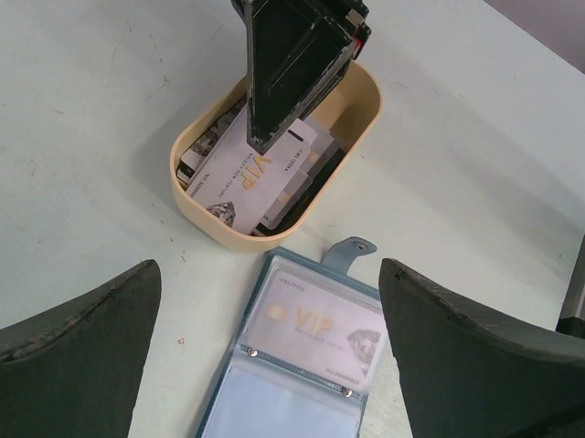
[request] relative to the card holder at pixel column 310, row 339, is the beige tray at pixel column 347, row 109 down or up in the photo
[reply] up
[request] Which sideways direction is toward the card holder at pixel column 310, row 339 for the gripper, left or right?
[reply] right
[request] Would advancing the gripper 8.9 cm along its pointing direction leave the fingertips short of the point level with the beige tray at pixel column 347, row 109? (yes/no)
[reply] yes
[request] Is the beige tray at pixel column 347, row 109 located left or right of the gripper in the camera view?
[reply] right
